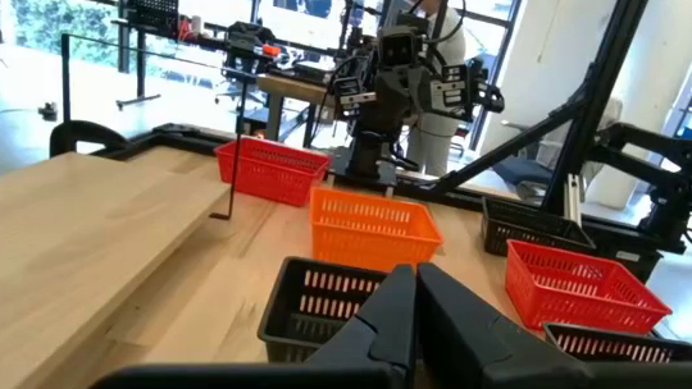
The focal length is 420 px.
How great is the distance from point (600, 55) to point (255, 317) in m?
0.685

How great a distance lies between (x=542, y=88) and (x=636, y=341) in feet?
12.269

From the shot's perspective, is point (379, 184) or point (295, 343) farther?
point (379, 184)

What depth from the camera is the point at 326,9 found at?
3234 mm

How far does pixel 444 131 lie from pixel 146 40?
2.527 meters

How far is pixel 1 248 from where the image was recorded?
0.324 meters

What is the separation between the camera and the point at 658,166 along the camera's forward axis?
0.781 metres

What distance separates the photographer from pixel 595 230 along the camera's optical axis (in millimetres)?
765

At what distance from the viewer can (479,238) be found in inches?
25.20

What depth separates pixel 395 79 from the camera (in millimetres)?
569

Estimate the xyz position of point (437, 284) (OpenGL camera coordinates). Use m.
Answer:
(0.020, -0.020, -0.089)

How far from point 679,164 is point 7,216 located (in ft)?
3.295

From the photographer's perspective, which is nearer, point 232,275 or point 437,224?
point 232,275

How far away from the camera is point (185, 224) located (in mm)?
412

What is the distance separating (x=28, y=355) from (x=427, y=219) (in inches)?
16.81

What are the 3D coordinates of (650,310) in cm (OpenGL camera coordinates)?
(32.6, -12.4, -41.5)

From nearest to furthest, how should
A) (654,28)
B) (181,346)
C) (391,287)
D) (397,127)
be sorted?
(391,287)
(181,346)
(397,127)
(654,28)

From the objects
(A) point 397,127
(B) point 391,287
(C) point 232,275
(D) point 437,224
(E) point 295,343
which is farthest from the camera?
(A) point 397,127

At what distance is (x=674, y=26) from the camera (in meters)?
3.206

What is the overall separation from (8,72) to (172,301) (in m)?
4.067

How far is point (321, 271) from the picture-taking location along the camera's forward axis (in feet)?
1.228

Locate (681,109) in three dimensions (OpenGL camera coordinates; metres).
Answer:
(2.834, 0.726, -3.317)

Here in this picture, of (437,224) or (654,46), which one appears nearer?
(437,224)
